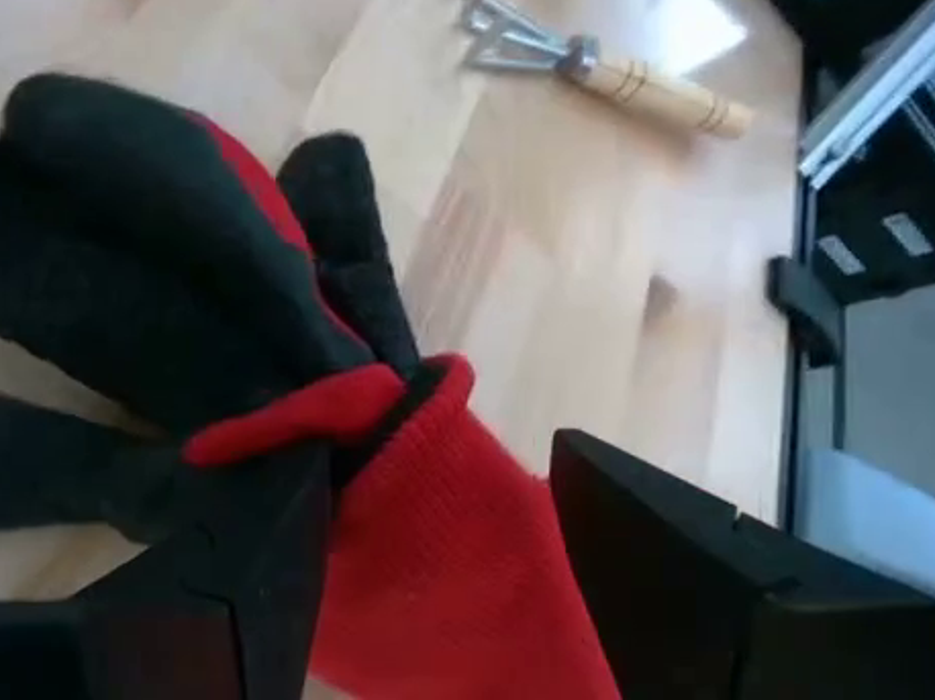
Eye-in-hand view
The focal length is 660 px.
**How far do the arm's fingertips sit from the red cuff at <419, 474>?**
I estimate 1.6 cm.

